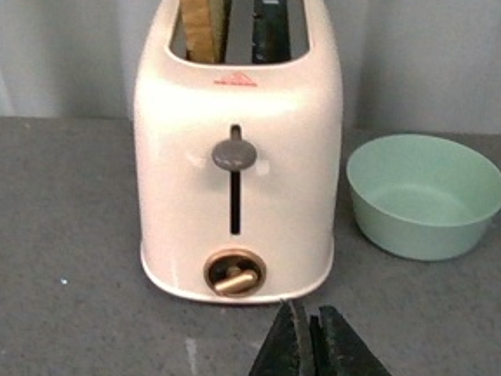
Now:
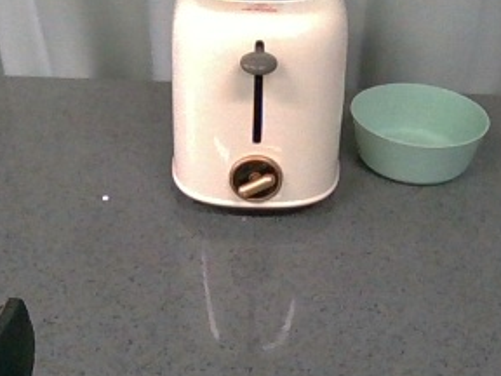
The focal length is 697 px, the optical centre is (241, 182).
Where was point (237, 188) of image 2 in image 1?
[213, 285]
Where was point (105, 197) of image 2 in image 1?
[64, 281]
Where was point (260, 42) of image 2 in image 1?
[236, 126]
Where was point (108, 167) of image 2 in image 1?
[70, 239]
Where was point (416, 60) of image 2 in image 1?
[422, 95]
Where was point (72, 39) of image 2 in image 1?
[34, 74]
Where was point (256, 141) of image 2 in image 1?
[234, 233]
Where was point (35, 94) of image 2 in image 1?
out of view
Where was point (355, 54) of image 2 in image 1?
[352, 91]
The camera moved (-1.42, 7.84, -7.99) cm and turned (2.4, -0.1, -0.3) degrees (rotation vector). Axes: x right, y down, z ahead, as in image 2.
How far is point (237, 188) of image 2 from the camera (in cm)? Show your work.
Match in image 1: (213, 285)
Lens distortion: small
Without the rotation = (213, 285) rotated by (-2.4, 0.1, 0.3) degrees = (213, 315)
Parallax in y = 315 - 188 = 127 px
Pixels from centre = 315 - 182 = 133 px
Depth = (focal length · move down - pixels from centre · move ahead) / parallax = (697 · 7.84 - 133 · (-7.99)) / 127 = (5464.48 - (-1062.67)) / 127 = 6527.15 / 127 = 51.4 cm
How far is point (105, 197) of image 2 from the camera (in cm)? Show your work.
Match in image 1: (64, 281)
Lens distortion: small
Without the rotation = (64, 281) rotated by (-2.4, 0.1, 0.3) degrees = (63, 310)
Parallax in y = 310 - 197 = 113 px
Pixels from centre = 310 - 182 = 128 px
Depth = (focal length · move down - pixels from centre · move ahead) / parallax = (697 · 7.84 - 128 · (-7.99)) / 113 = (5464.48 - (-1022.72)) / 113 = 6487.2 / 113 = 57.4 cm
